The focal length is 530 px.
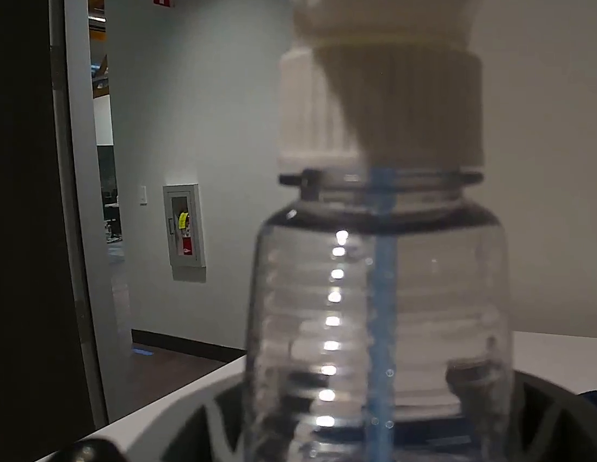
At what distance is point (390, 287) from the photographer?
0.085 m

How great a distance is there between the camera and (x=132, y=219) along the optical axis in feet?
12.546

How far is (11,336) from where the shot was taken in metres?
1.221

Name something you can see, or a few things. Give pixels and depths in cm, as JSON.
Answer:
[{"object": "bottle", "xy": [370, 293], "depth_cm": 8.5}]

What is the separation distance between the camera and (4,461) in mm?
1189

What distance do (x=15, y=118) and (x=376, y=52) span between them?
1.338 meters

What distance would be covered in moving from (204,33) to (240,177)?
86.6cm

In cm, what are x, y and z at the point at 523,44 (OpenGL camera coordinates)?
(28.2, 23.8, -62.8)

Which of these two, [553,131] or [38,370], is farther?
[38,370]

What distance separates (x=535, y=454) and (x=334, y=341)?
41 mm

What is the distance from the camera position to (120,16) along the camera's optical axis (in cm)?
355.2

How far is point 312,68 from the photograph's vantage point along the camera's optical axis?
0.089 metres

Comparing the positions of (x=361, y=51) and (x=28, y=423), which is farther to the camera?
(x=28, y=423)

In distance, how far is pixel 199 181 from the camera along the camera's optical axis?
3304 mm

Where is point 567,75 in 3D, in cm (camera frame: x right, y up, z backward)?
(32.7, 19.2, -59.9)

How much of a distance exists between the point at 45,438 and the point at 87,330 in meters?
0.280

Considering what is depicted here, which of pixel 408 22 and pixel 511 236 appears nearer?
pixel 408 22

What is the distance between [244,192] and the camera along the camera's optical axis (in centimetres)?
307.1
